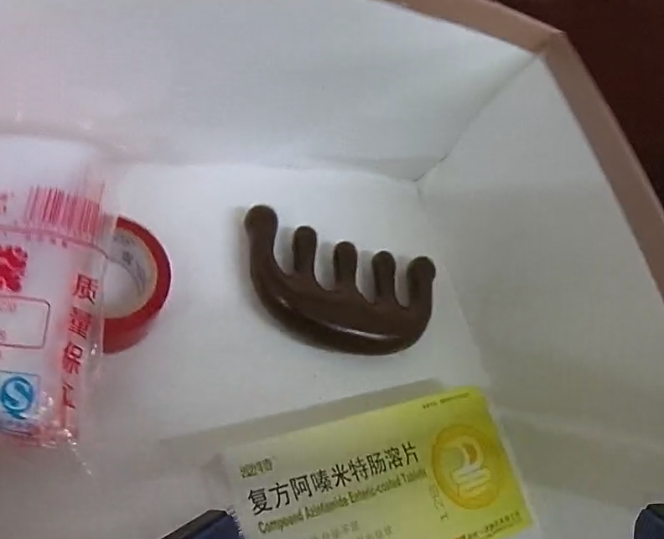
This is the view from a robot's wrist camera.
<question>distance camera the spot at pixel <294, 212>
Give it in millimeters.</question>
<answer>Looks like 287 millimeters.</answer>
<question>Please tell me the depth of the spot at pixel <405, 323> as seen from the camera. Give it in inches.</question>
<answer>10.7 inches or so.</answer>
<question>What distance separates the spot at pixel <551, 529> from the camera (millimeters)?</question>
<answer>It's about 255 millimeters away.</answer>
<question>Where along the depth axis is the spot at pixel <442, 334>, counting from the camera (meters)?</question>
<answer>The depth is 0.293 meters.</answer>
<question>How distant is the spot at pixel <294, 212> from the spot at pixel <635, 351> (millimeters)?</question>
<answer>approx 160 millimeters</answer>
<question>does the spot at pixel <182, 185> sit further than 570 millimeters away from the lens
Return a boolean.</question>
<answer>false</answer>
